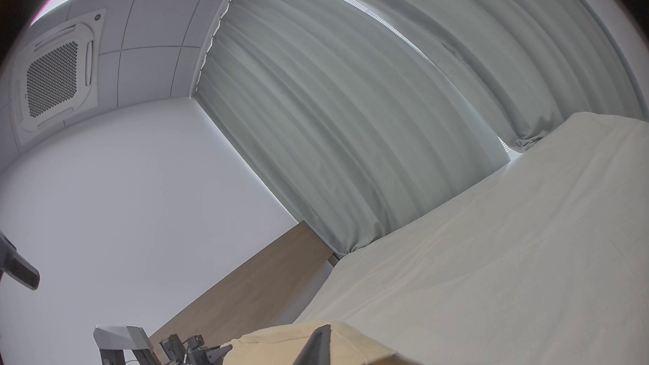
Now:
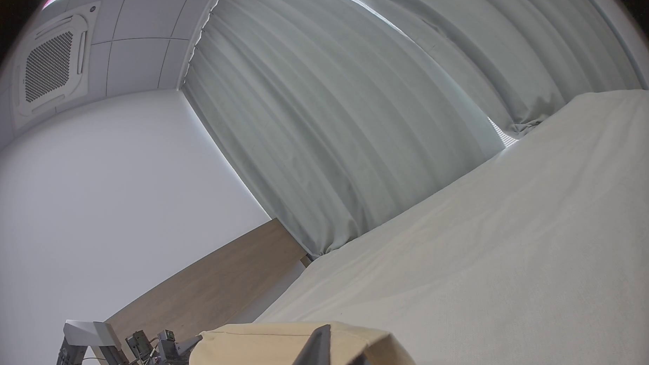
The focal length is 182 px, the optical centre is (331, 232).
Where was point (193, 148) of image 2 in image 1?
[216, 157]
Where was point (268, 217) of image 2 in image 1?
[295, 220]
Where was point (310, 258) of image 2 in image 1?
[337, 257]
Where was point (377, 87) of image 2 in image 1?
[401, 106]
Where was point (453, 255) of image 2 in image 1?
[475, 256]
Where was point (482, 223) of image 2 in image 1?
[493, 232]
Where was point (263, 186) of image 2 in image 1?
[290, 192]
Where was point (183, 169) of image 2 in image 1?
[209, 178]
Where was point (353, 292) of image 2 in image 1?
[402, 285]
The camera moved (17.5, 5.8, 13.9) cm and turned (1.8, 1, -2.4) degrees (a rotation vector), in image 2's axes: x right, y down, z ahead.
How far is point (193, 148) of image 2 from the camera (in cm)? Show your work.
Same point in image 1: (216, 157)
Lens distortion: too large to triangulate
Depth by eye ≈ 129.5 cm
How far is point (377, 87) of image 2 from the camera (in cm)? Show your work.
Same point in image 1: (401, 106)
Lens distortion: too large to triangulate
Depth by eye ≈ 73.8 cm
